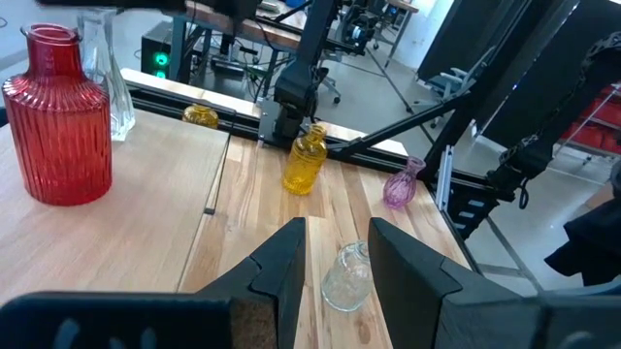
Q1. Which is nearer to us in this shot, the red vase at (58, 115) or the wooden shelf at (146, 233)?
a. the wooden shelf
b. the red vase
A1. b

Q2. Would you say the spot at pixel (573, 200) sits under 1000 mm away from the camera?
a. No
b. Yes
A2. a

Q3. Would you say the spot at pixel (34, 47) is behind the spot at pixel (298, 55), depth-wise, from the camera's view?
a. Yes
b. No
A3. b

Q4. In this photo, does the spot at pixel (574, 328) lie less than 80 mm from the point the shot was taken from?
a. No
b. Yes
A4. b

Q5. Check whether the distance from the camera to the spot at pixel (488, 249) is below 1000 mm.
a. No
b. Yes
A5. a

Q6. What is the depth value of the spot at pixel (248, 50)?
a. 3190 mm
b. 2030 mm
A6. a

